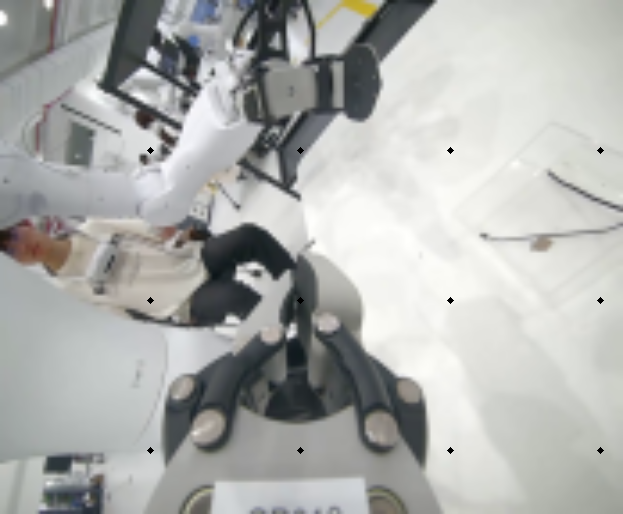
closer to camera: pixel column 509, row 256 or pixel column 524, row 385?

pixel column 524, row 385

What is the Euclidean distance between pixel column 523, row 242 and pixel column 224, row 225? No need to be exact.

approx. 239 centimeters

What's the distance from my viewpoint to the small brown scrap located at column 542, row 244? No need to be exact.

approx. 17 centimeters

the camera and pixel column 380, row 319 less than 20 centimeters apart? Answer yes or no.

no

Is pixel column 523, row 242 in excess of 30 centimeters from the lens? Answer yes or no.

no

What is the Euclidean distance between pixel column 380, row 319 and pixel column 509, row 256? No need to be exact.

approx. 14 centimeters

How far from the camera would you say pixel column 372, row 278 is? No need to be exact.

approx. 29 centimeters

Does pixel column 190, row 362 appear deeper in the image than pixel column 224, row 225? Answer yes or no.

no

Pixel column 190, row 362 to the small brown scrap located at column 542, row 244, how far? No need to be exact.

approx. 49 centimeters

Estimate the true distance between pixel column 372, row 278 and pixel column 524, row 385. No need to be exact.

approx. 16 centimeters

